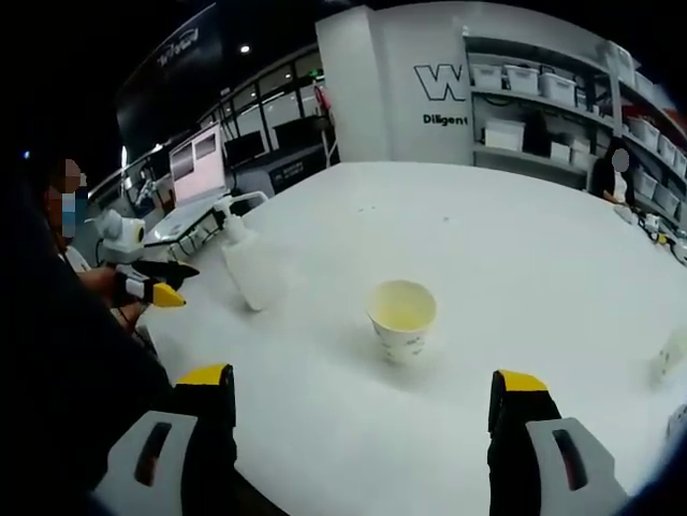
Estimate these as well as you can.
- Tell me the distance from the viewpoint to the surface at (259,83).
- It's roughly 282.1 cm from the lens.
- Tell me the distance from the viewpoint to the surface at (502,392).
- It's roughly 6.9 cm from the lens.
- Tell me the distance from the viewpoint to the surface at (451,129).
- It's roughly 206.9 cm from the lens.
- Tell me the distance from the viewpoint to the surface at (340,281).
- It's roughly 39.8 cm from the lens.
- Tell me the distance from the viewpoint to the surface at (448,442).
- It's roughly 16.3 cm from the lens.
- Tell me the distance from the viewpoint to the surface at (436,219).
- It's roughly 51.9 cm from the lens.
